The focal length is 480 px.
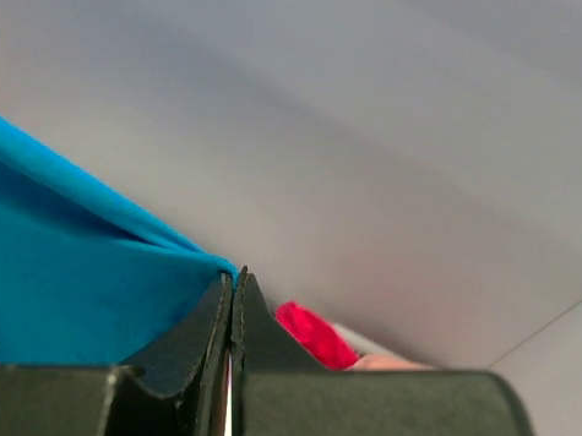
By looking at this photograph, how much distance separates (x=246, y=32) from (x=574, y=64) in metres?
0.313

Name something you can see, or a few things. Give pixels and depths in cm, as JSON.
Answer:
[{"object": "blue cloth", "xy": [10, 238], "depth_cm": 15.9}]

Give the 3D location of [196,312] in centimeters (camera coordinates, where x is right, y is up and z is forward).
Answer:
(-2.1, -2.1, 10.5)

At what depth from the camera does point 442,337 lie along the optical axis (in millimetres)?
650

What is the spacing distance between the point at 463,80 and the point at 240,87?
0.243 m

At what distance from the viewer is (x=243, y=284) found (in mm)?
129

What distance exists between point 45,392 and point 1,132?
0.125m

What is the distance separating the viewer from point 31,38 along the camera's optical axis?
627mm

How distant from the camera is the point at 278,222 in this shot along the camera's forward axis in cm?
65.7

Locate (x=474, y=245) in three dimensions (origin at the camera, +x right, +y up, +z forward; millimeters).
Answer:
(208, -32, 559)

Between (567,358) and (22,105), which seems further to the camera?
(22,105)

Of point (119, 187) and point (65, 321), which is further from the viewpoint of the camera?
point (119, 187)

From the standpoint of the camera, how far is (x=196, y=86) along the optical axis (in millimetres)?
585

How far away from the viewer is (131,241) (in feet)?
0.471

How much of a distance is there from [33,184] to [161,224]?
0.136ft

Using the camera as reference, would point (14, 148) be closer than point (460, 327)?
Yes

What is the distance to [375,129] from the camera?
53.0 centimetres

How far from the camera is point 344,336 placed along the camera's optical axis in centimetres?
67.5
